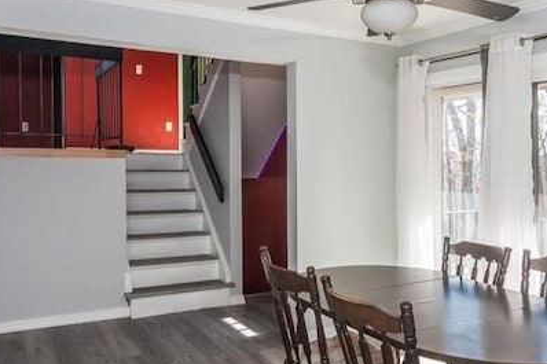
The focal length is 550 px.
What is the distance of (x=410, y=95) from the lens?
170 inches

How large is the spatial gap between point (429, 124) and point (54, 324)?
3.57 metres

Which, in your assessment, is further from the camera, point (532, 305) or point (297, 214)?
point (297, 214)

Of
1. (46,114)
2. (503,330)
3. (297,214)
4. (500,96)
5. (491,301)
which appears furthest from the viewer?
(46,114)

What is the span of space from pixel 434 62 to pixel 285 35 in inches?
46.1

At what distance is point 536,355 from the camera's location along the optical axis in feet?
5.80

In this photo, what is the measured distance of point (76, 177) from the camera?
497 centimetres

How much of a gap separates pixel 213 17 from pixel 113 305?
275 centimetres

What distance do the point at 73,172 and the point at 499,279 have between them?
3.68m

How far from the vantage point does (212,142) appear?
6118 millimetres

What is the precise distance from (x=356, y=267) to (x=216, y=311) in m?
2.25

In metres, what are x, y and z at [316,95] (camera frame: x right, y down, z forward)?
(0.33, -0.65, 4.26)

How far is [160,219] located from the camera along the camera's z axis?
5.95 m

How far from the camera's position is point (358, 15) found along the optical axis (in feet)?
13.0

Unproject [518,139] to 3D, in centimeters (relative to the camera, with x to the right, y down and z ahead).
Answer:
(154, -26, 344)

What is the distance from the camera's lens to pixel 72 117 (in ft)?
26.5

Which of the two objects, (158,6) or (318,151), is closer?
(158,6)

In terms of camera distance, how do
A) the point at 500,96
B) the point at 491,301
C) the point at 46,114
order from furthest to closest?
the point at 46,114 → the point at 500,96 → the point at 491,301

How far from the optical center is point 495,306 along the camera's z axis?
2380 millimetres

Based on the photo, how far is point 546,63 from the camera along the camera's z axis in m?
3.42

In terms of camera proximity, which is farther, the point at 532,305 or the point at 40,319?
the point at 40,319

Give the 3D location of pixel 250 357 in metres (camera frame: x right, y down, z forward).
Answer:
(-0.16, 1.25, 3.87)

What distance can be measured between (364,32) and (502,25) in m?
1.04
